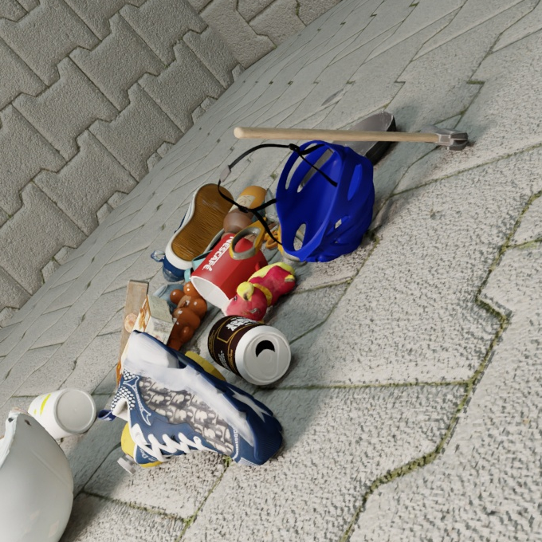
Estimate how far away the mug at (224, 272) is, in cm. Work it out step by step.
Endpoints: (262, 230), (200, 294)
Physical size: about 14.4 cm
Size in pixels = sqrt((262 - 200)^2 + (294 - 230)^2) = 89 px
Focal length: about 730 px
Distance from the camera = focal length * physical size / size in pixels = 730 * 14.4 / 89 = 118.1 cm
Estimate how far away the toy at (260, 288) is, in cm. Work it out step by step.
Endpoints: (288, 263), (238, 315)
Physical size: about 10.4 cm
Size in pixels = sqrt((288 - 238)^2 + (315 - 263)^2) = 72 px
Distance from the camera = focal length * physical size / size in pixels = 730 * 10.4 / 72 = 105.4 cm
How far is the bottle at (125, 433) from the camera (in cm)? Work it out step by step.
Endpoints: (206, 359), (124, 467)
Physical size: about 17.5 cm
Size in pixels = sqrt((206 - 124)^2 + (467 - 359)^2) = 136 px
Distance from the camera = focal length * physical size / size in pixels = 730 * 17.5 / 136 = 93.9 cm
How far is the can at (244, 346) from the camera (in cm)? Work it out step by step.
Endpoints: (212, 326), (287, 370)
Physical size: about 11.0 cm
Size in pixels = sqrt((287 - 212)^2 + (370 - 326)^2) = 87 px
Distance from the camera = focal length * physical size / size in pixels = 730 * 11.0 / 87 = 92.3 cm
